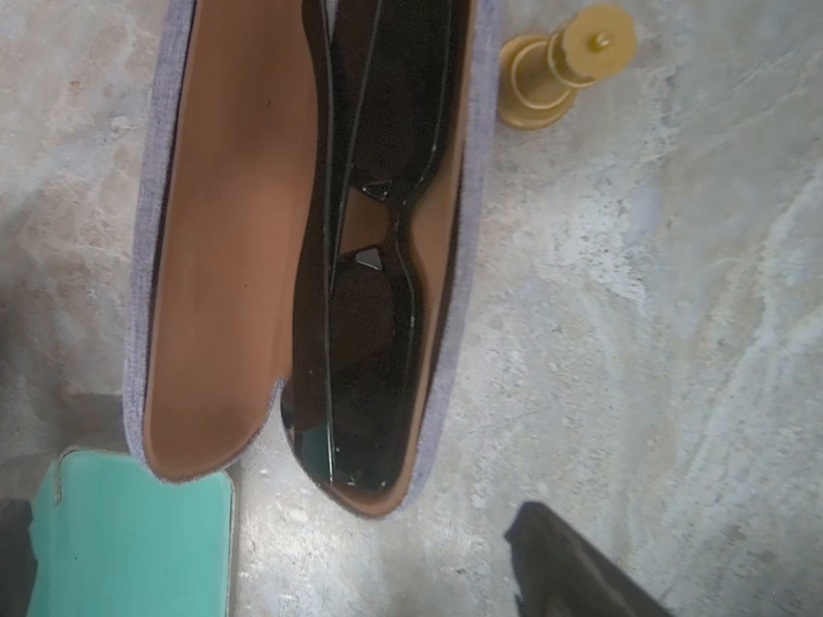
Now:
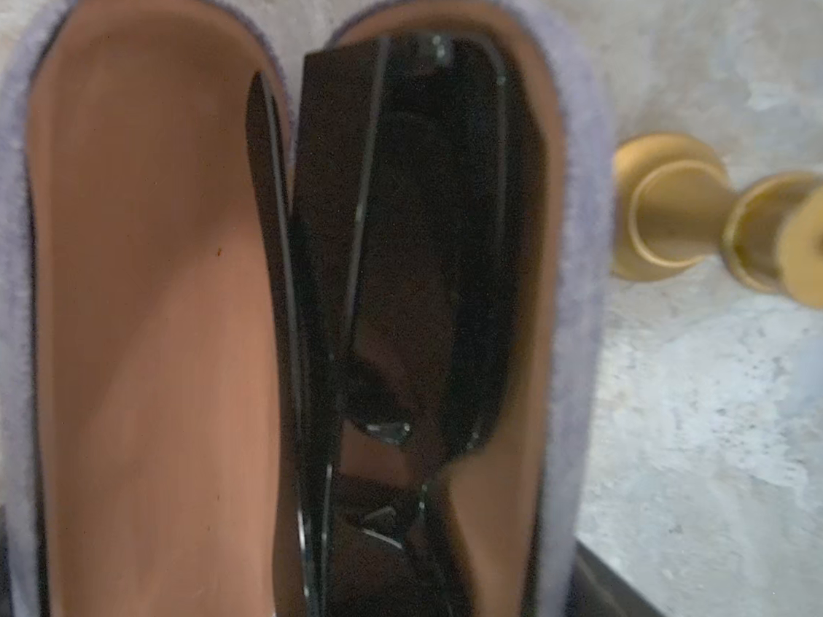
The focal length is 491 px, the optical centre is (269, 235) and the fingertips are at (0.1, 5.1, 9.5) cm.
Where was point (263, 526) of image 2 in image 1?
[281, 298]
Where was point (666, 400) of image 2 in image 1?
[548, 227]
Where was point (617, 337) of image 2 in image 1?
[514, 178]
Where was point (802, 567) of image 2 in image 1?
[646, 364]
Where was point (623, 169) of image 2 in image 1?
[510, 49]
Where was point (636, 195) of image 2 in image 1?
[514, 64]
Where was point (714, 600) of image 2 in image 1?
[586, 390]
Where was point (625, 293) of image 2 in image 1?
[519, 147]
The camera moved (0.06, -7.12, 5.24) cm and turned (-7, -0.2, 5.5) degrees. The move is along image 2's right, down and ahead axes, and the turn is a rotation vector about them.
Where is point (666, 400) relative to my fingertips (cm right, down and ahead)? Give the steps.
Same point in image 1: (548, 227)
Lens distortion: small
Without the rotation = (548, 227) rotated by (7, 0.2, -5.5) degrees = (549, 139)
Parallax in y = 139 - 400 = -261 px
Pixels from centre = 139 - 235 = -96 px
Depth = (focal length * move down - pixels from centre * move ahead) / parallax = (491 * (-7.12) - (-96) * 5.24) / (-261) = (-3495.92 - (-503.04)) / (-261) = -2992.88 / (-261) = 11.5 cm
Right of the camera: about 9.4 cm
Down from the camera: about 3.6 cm
Offset = (right, down, depth) - fingertips = (9.4, 3.6, 11.5) - (0.1, 5.1, 9.5) = (9.3, -1.5, 2.0) cm
Would closing now pinch that exact spot? no
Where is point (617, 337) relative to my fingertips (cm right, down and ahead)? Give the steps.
Same point in image 1: (514, 178)
Lens distortion: small
Without the rotation = (514, 178) rotated by (7, 0.2, -5.5) degrees = (513, 92)
Parallax in y = 92 - 337 = -245 px
Pixels from centre = 92 - 235 = -143 px
Depth = (focal length * move down - pixels from centre * move ahead) / parallax = (491 * (-7.12) - (-143) * 5.24) / (-245) = (-3495.92 - (-749.32)) / (-245) = -2746.6 / (-245) = 11.2 cm
Right of the camera = (x - centre x) * depth / focal length = (617 - 269) * 11.2 / 491 = 7.9 cm
Down from the camera = (y - centre y) * depth / focal length = (337 - 235) * 11.2 / 491 = 2.3 cm
Offset = (right, down, depth) - fingertips = (7.9, 2.3, 11.2) - (0.1, 5.1, 9.5) = (7.8, -2.8, 1.7) cm
Would closing now pinch that exact spot? no
